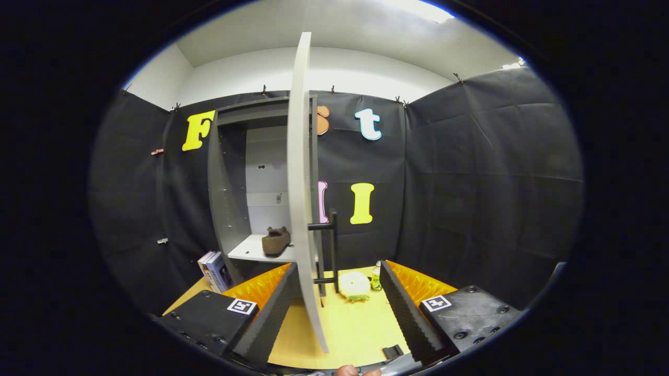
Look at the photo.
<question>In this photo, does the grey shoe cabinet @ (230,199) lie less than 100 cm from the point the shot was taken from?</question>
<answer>Yes.</answer>
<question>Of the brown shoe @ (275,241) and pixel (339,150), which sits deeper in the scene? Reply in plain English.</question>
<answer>In terms of distance to the camera, between the brown shoe @ (275,241) and pixel (339,150) the larger belongs to pixel (339,150).</answer>
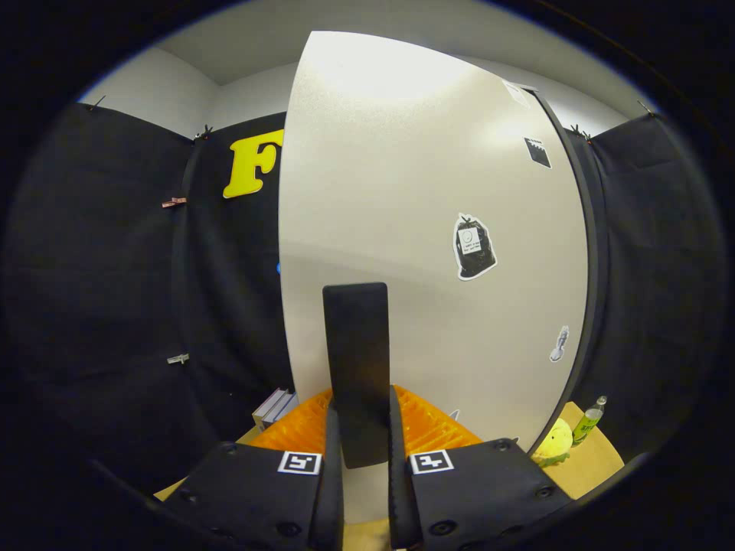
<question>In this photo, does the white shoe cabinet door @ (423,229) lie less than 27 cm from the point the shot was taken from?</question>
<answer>Yes.</answer>
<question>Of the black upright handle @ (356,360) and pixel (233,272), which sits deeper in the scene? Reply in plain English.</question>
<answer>In terms of distance to the camera, between the black upright handle @ (356,360) and pixel (233,272) the larger belongs to pixel (233,272).</answer>
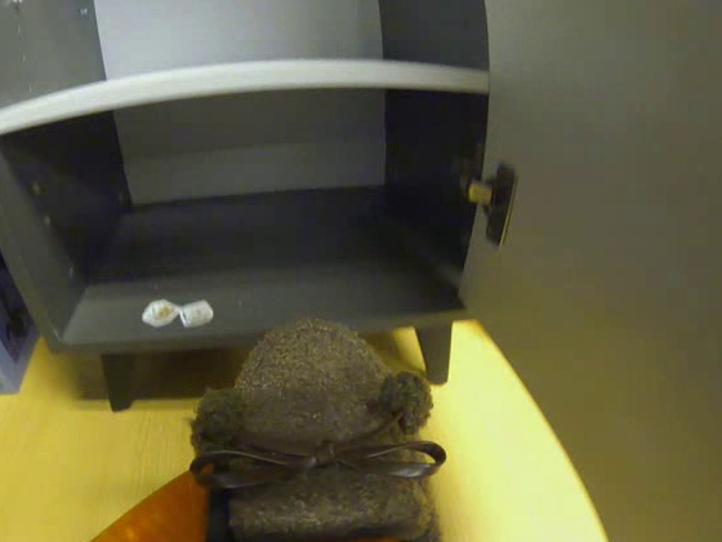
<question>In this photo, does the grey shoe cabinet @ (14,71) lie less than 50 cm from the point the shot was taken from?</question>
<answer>Yes.</answer>
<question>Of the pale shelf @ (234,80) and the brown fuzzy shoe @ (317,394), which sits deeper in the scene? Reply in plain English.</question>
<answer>In terms of distance to the camera, between the pale shelf @ (234,80) and the brown fuzzy shoe @ (317,394) the larger belongs to the pale shelf.</answer>
